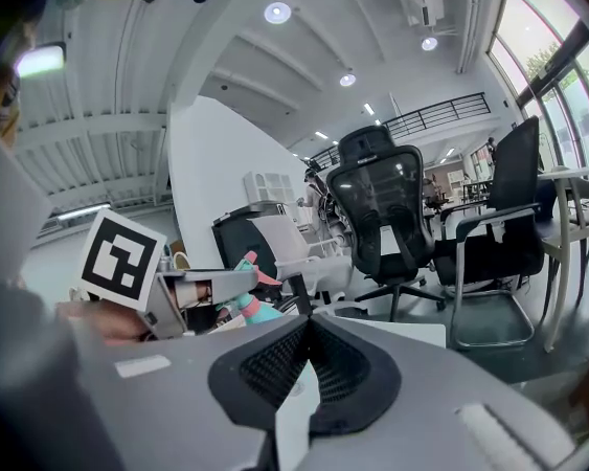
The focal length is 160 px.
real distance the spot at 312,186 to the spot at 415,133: 13 feet
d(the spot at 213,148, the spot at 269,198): 4 feet
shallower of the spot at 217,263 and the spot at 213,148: the spot at 217,263
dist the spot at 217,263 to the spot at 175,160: 3 feet
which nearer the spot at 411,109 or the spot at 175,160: the spot at 175,160
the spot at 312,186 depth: 7 feet
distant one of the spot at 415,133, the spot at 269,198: the spot at 415,133
